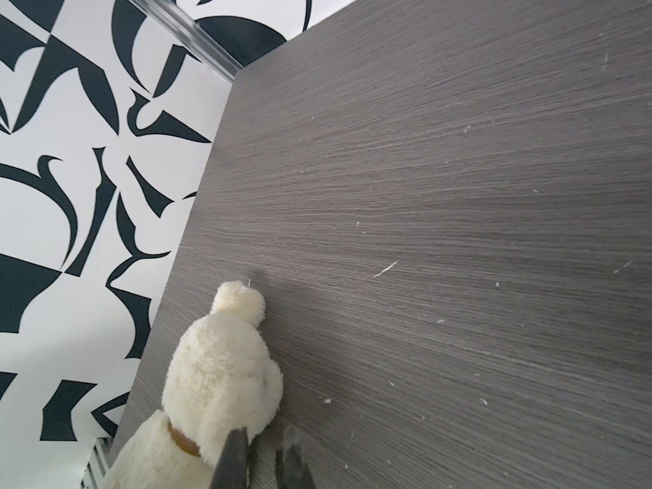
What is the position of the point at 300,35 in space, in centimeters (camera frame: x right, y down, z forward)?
(-4.5, -31.1, 54.8)

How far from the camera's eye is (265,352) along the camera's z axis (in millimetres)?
297

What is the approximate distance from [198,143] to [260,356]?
51.7cm

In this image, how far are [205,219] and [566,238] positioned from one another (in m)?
0.485

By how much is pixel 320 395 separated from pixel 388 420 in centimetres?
6.7

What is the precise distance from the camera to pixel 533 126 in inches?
10.49

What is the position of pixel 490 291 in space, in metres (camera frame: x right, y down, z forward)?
(0.107, 0.030, 0.243)

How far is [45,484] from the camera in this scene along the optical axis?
1.601ft

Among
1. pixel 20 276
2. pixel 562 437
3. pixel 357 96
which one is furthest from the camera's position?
pixel 20 276

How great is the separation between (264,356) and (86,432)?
495 millimetres

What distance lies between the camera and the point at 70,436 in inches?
20.16

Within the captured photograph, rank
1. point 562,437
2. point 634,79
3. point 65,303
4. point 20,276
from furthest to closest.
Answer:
1. point 65,303
2. point 20,276
3. point 634,79
4. point 562,437

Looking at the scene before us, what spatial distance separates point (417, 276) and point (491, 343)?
0.224ft

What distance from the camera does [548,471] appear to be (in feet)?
0.639

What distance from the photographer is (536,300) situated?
8.91 inches

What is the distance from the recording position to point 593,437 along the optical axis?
7.49 inches

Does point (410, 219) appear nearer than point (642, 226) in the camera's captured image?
No

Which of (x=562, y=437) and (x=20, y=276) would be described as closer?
(x=562, y=437)

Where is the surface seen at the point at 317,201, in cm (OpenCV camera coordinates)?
(-1.3, -4.5, 38.6)

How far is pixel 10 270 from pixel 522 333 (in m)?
0.637

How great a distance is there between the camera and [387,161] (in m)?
0.341

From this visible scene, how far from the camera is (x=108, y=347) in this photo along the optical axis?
55.3 cm

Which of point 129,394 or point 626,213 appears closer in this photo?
point 626,213
